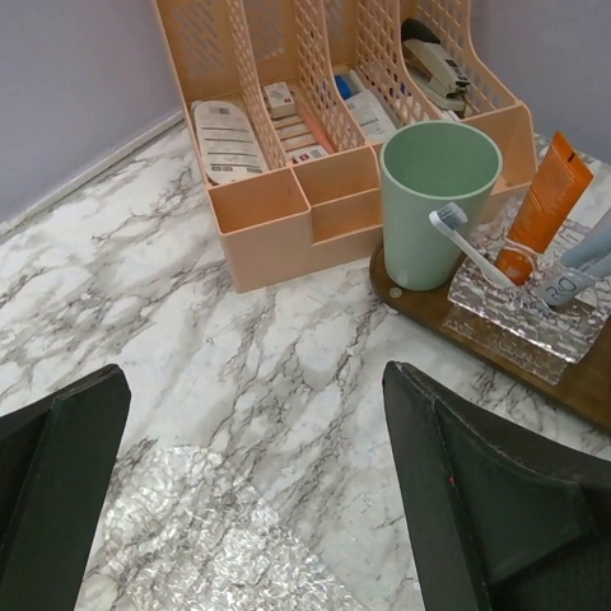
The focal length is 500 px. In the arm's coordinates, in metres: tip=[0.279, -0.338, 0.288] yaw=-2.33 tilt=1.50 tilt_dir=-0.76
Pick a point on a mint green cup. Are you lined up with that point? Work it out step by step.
Mint green cup: at (435, 162)
Where the gripper would land if lowered straight down: (302, 551)
Error right in the image ≈ 0.127 m
Error up in the image ≈ 0.264 m
Image right, in the arm's axes = (cos(yaw), sin(yaw)) = (cos(-2.33), sin(-2.33)) = (-0.688, -0.725)
Image up, in the arm's axes = (-sin(yaw), cos(yaw)) = (0.725, -0.688)
Move = error right × image right + error up × image up = 0.127 × (-0.688, -0.725) + 0.264 × (0.725, -0.688) = (0.104, -0.274) m
New position = tip + move = (0.279, -0.338) + (0.104, -0.274) = (0.383, -0.612) m
Distance to move = √(0.104² + (-0.274)²) = 0.293 m
Lined up (within 0.02 m)? 0.293 ≥ 0.02, so no
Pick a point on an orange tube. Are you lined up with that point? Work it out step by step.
Orange tube: at (560, 181)
Where the gripper would land if lowered straight down: (302, 551)
Error right in the image ≈ 0.189 m
Error up in the image ≈ 0.187 m
Image right, in the arm's axes = (cos(yaw), sin(yaw)) = (cos(-2.33), sin(-2.33)) = (-0.688, -0.725)
Image up, in the arm's axes = (-sin(yaw), cos(yaw)) = (0.725, -0.688)
Move = error right × image right + error up × image up = 0.189 × (-0.688, -0.725) + 0.187 × (0.725, -0.688) = (0.006, -0.266) m
New position = tip + move = (0.279, -0.338) + (0.006, -0.266) = (0.285, -0.604) m
Distance to move = √(0.006² + (-0.266)²) = 0.266 m
Lined up (within 0.02 m)? 0.266 ≥ 0.02, so no
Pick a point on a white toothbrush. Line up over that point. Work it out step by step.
White toothbrush: at (449, 217)
Where the gripper would land if lowered straight down: (302, 551)
Error right in the image ≈ 0.104 m
Error up in the image ≈ 0.147 m
Image right, in the arm's axes = (cos(yaw), sin(yaw)) = (cos(-2.33), sin(-2.33)) = (-0.688, -0.725)
Image up, in the arm's axes = (-sin(yaw), cos(yaw)) = (0.725, -0.688)
Move = error right × image right + error up × image up = 0.104 × (-0.688, -0.725) + 0.147 × (0.725, -0.688) = (0.035, -0.177) m
New position = tip + move = (0.279, -0.338) + (0.035, -0.177) = (0.314, -0.515) m
Distance to move = √(0.035² + (-0.177)²) = 0.180 m
Lined up before moving (within 0.02 m)? 0.180 ≥ 0.02, so no
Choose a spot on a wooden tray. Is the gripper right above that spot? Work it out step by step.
Wooden tray: at (583, 391)
Where the gripper would land if lowered straight down: (302, 551)
Error right in the image ≈ 0.226 m
Error up in the image ≈ 0.102 m
Image right, in the arm's axes = (cos(yaw), sin(yaw)) = (cos(-2.33), sin(-2.33)) = (-0.688, -0.725)
Image up, in the arm's axes = (-sin(yaw), cos(yaw)) = (0.725, -0.688)
Move = error right × image right + error up × image up = 0.226 × (-0.688, -0.725) + 0.102 × (0.725, -0.688) = (-0.082, -0.234) m
New position = tip + move = (0.279, -0.338) + (-0.082, -0.234) = (0.197, -0.572) m
Distance to move = √((-0.082)² + (-0.234)²) = 0.248 m
Lined up (within 0.02 m)? 0.248 ≥ 0.02, so no
